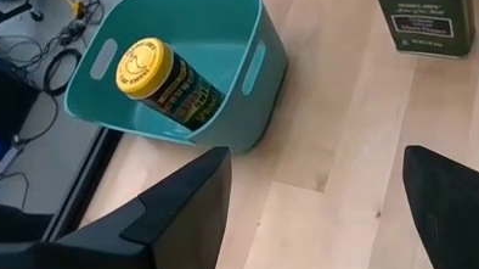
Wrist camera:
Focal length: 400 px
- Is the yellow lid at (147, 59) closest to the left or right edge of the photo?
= left
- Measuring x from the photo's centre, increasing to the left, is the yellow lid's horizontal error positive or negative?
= positive
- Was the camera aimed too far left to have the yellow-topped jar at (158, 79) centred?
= no
